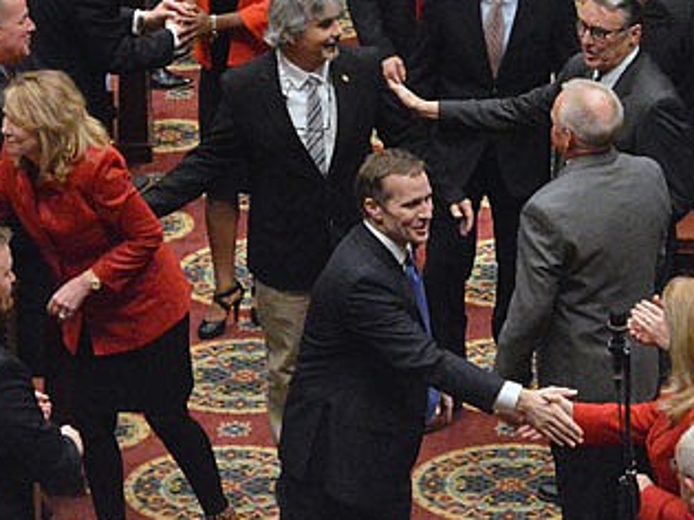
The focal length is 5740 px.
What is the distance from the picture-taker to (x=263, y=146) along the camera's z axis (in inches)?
582

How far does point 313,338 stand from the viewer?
12788 millimetres

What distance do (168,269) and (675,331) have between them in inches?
105

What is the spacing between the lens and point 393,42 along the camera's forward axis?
54.9 feet

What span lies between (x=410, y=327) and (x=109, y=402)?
1905 millimetres

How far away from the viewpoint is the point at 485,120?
15524 millimetres

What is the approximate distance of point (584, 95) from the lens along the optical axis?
1351 cm

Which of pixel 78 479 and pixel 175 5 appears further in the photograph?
pixel 175 5

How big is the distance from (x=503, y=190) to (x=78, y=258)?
2.14 m

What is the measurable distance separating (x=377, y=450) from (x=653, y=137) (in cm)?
201

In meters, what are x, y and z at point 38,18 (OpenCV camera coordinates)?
(-0.86, -0.67, 16.03)

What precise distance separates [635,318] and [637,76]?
1.91m

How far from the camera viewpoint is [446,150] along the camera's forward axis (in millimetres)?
15746

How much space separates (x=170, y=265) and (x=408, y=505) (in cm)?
162

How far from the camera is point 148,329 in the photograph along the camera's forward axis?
14245mm

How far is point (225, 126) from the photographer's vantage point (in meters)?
14.9

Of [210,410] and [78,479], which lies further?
[210,410]

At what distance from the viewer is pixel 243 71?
48.6 ft

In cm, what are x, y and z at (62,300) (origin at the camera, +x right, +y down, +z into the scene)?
(-69, 10, 1386)

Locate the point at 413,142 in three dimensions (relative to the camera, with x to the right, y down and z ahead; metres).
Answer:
(0.18, -0.32, 15.61)
